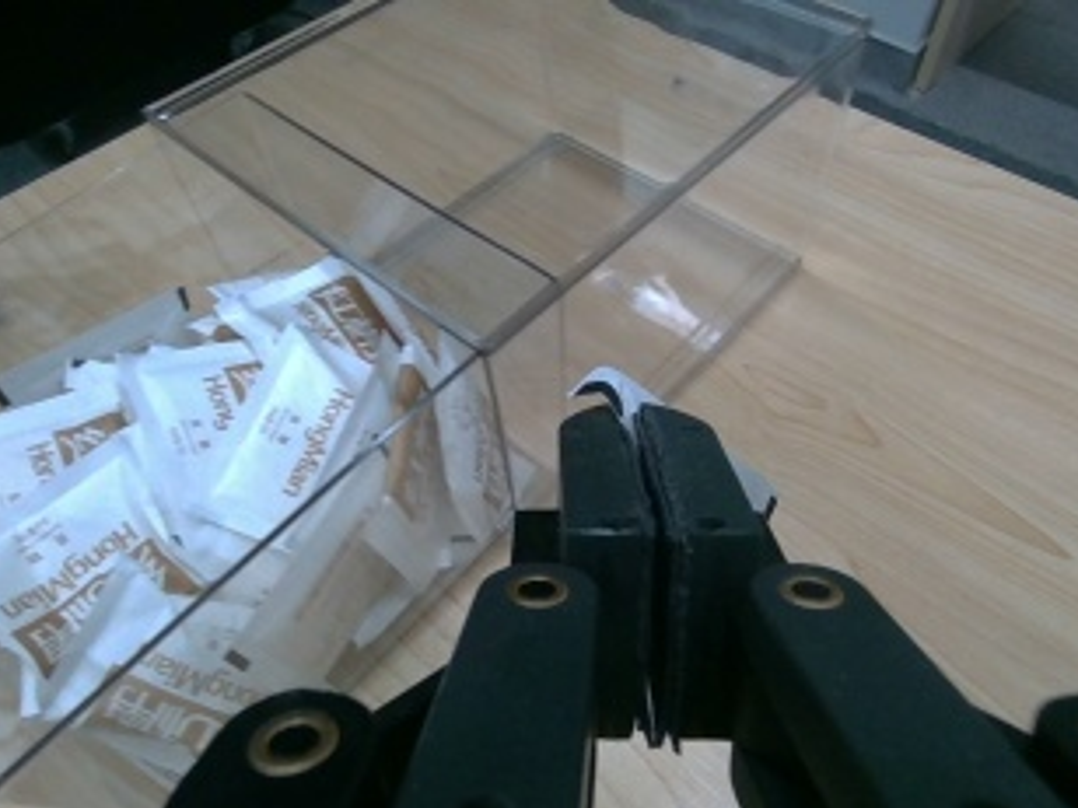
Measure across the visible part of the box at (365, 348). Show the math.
Actual size ≈ 17.4 cm
Opposite edges: (182, 91), (499, 535)
Apparent size = √((499 - 182)² + (535 - 91)²) = 546 px
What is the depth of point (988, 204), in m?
0.361
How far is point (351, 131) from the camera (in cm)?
30.2
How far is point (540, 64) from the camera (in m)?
0.364
